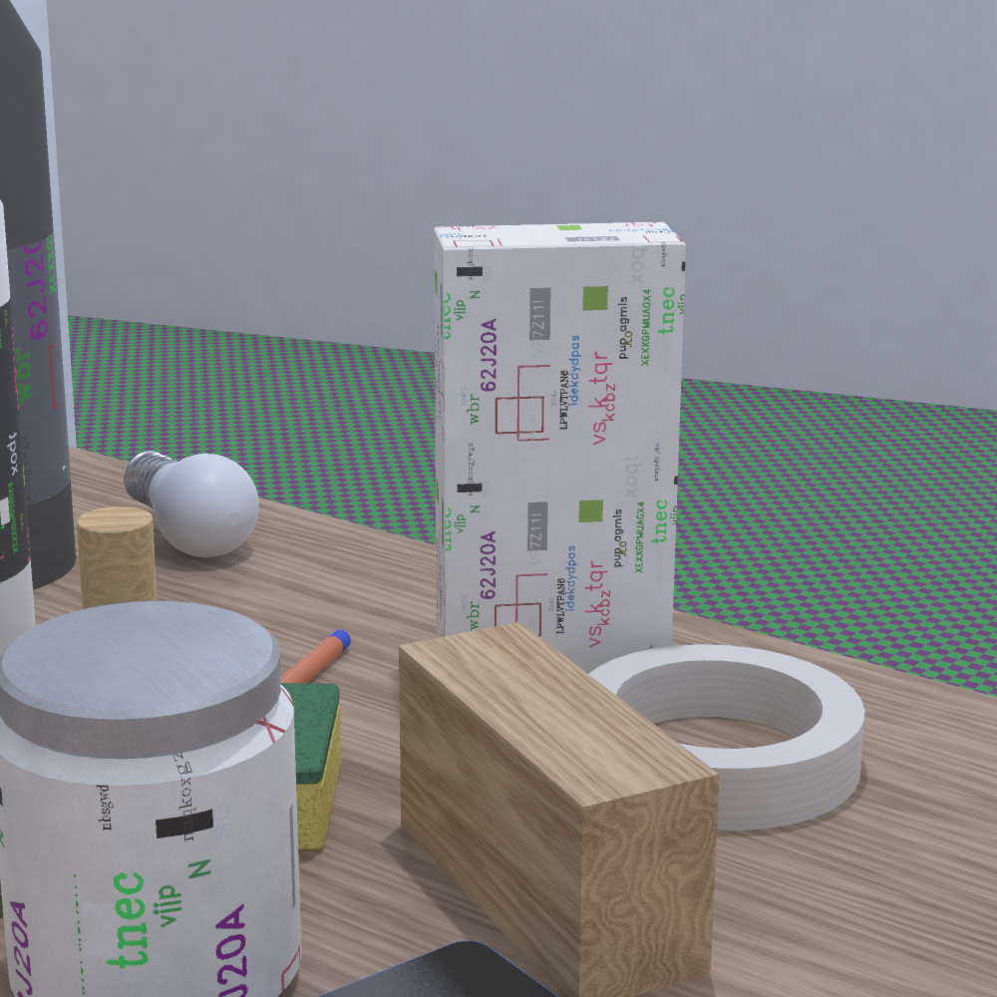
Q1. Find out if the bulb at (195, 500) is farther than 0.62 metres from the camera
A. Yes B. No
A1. A. Yes

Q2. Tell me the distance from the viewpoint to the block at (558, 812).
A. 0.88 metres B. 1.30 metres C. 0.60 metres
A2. C. 0.60 metres

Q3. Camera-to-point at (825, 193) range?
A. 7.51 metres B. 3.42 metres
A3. B. 3.42 metres

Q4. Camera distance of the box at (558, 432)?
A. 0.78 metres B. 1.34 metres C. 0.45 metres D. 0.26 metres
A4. A. 0.78 metres

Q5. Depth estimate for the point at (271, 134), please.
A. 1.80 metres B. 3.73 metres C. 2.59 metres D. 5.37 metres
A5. B. 3.73 metres

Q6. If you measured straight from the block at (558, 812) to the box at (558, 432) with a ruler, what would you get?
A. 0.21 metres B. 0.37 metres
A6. A. 0.21 metres

